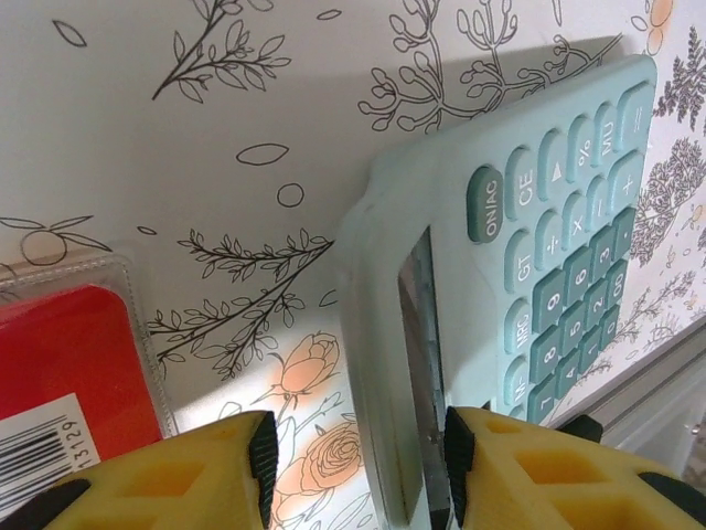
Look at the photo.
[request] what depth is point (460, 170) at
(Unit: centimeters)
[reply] I'd say 9.0 centimeters.
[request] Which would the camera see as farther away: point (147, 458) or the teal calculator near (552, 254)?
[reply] The teal calculator near (552, 254) is the farther one.
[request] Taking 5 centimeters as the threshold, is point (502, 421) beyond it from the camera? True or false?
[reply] True
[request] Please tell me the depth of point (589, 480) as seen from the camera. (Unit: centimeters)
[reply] That's 6.4 centimeters.
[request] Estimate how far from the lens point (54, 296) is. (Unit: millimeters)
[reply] 77 millimeters, roughly.
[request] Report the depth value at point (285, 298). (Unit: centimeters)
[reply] 10.6 centimeters from the camera.
